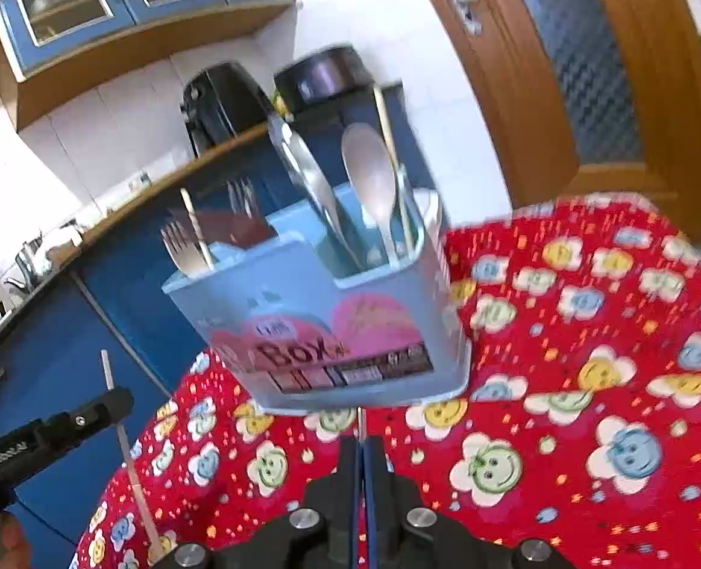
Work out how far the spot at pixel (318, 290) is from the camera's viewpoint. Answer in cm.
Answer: 20.8
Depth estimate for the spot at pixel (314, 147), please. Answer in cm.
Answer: 97.8
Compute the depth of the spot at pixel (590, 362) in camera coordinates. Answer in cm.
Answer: 19.6
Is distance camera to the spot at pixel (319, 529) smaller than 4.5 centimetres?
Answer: no
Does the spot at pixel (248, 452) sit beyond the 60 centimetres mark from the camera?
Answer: no
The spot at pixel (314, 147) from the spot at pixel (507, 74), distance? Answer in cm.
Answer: 70.7
